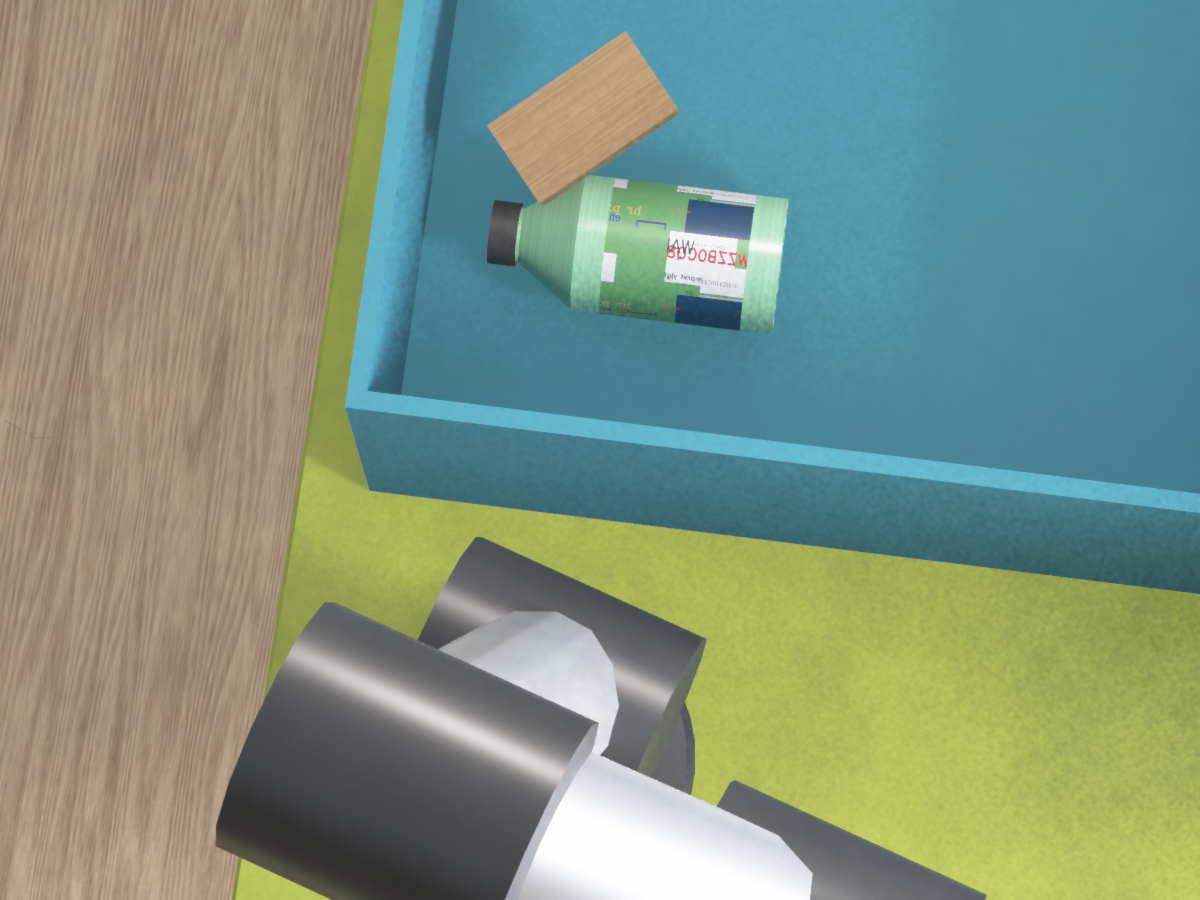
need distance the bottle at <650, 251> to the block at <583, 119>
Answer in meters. approx. 0.08 m
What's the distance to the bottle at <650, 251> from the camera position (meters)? approx. 2.22 m
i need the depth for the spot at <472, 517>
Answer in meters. approx. 2.26 m
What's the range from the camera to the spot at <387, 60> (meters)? approx. 2.31 m
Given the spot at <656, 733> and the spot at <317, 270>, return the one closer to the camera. the spot at <656, 733>
